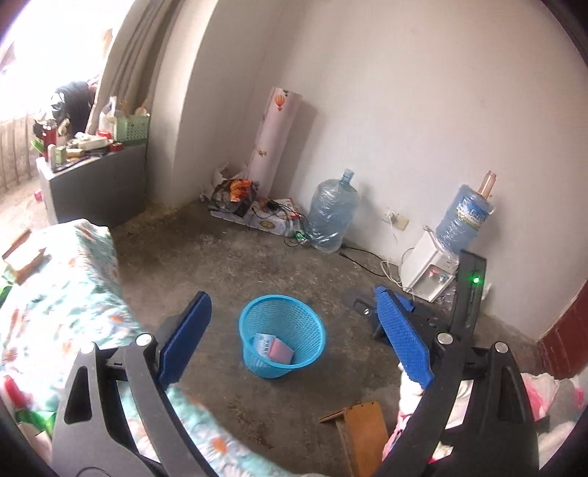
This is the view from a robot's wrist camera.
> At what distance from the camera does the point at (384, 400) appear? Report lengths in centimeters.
67.0
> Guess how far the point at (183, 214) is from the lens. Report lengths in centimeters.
122.4
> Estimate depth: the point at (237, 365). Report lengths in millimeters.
665
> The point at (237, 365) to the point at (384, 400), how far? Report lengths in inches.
23.6
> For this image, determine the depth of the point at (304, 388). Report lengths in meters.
0.661
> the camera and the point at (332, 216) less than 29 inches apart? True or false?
false
